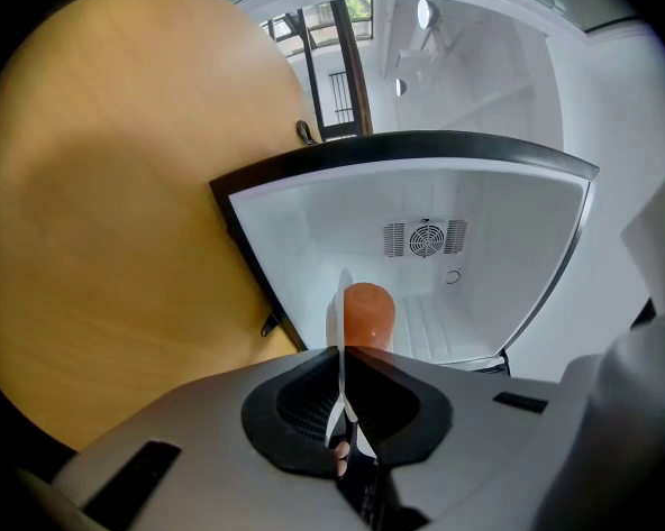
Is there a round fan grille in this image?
Yes

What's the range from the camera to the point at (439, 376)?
Approximately 62 mm

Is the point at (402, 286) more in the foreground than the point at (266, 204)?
No

